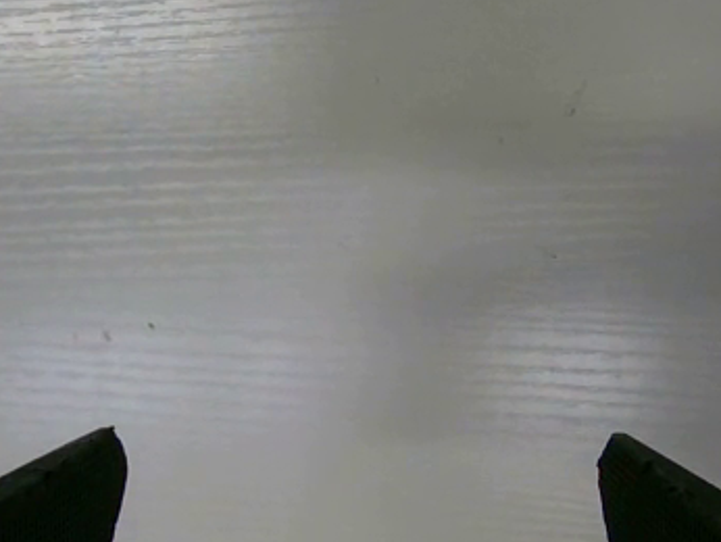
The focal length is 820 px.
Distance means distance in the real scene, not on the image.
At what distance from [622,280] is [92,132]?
0.504 feet

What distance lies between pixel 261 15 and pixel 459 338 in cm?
10.4

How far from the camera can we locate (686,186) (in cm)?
21.8

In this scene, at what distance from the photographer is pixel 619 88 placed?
213mm

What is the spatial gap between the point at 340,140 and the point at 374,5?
3.5 cm

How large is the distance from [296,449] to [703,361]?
0.413 ft

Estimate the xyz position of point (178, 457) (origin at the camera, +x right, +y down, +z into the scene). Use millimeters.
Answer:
(-59, 61, 263)

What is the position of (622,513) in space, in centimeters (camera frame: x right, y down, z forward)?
(4.3, 4.0, 12.9)

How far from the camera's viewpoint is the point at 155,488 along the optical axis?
0.879 feet

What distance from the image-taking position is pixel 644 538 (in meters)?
0.117

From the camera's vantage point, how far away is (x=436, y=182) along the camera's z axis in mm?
226

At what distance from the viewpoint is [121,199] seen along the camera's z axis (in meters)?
0.239

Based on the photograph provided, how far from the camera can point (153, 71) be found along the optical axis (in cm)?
22.7

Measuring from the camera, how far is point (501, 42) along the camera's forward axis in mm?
213

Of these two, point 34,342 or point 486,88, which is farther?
point 34,342

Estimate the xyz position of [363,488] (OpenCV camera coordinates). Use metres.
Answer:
(0.001, 0.070, 0.259)

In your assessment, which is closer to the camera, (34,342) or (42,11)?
(42,11)

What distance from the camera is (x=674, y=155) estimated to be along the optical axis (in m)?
0.216

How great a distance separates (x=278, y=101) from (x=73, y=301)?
8.9 cm

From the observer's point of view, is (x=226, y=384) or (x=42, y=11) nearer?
(x=42, y=11)
